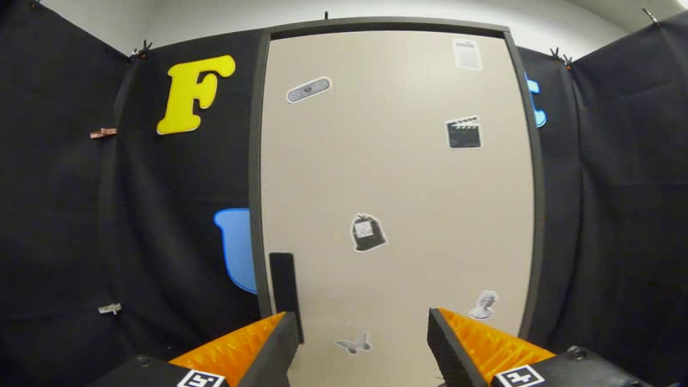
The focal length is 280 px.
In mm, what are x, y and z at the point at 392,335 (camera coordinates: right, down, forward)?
(59, 207, 314)

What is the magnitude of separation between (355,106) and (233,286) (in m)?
0.702

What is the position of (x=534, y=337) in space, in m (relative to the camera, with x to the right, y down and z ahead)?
(0.685, 0.611, 0.731)

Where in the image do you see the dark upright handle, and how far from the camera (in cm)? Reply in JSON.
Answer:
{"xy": [284, 282], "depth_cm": 32.6}

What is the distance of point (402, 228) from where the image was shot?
0.315 m

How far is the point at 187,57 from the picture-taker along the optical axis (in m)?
0.816

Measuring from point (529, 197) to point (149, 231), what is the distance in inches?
38.32

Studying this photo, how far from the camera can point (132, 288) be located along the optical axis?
0.697 meters

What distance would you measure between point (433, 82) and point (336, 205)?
21.0 cm

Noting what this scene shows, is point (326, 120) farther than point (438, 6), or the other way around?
point (438, 6)

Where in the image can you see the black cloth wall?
(660, 200)

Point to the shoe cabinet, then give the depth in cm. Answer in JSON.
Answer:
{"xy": [401, 235], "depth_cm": 31.5}

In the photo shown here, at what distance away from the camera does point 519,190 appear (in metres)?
0.295

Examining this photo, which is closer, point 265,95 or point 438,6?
point 265,95

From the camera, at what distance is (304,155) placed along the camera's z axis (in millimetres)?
333

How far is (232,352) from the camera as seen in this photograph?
97mm

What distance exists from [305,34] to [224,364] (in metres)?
0.424

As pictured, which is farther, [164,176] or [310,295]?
[164,176]

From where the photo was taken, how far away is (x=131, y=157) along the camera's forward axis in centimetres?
75.9

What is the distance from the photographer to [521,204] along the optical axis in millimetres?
294
